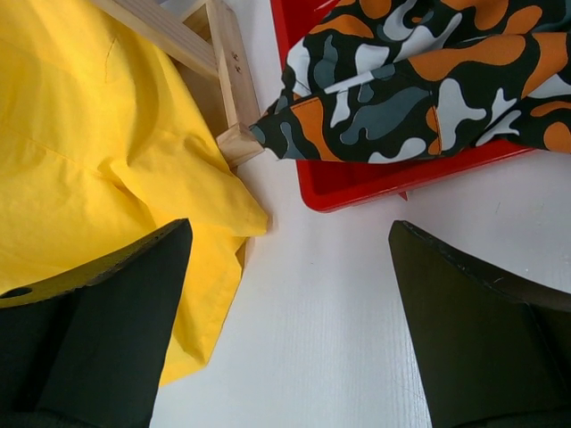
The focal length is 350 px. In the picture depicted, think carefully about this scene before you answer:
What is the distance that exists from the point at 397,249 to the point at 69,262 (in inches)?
14.83

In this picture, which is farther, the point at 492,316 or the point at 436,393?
the point at 436,393

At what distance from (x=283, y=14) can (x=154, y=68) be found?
158 millimetres

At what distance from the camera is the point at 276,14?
1.238ft

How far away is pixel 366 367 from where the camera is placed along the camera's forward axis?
0.333 metres

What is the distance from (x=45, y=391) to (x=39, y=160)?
0.393 meters

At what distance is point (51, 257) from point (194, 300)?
0.175 meters

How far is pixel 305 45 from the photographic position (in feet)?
0.766

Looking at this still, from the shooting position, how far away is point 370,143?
22.9 cm

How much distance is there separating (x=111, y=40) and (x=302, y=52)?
0.244m

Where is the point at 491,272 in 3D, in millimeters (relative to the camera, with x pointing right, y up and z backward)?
(55, -20, -90)

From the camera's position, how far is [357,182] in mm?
345

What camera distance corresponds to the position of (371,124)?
8.86 inches

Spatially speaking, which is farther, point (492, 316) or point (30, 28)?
point (30, 28)

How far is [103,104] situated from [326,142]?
289mm

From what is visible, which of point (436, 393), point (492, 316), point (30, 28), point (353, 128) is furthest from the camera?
point (30, 28)

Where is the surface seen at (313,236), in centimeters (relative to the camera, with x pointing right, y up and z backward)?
(3.3, -4.2, -40.3)

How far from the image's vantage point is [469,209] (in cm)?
31.9

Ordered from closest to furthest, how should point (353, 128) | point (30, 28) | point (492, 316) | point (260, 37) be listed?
point (492, 316) → point (353, 128) → point (30, 28) → point (260, 37)

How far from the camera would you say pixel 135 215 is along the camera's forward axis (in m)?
0.415

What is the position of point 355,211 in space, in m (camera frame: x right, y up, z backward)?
(0.078, -0.012, -0.381)

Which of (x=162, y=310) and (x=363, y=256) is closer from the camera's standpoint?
(x=162, y=310)

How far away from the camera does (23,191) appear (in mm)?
366
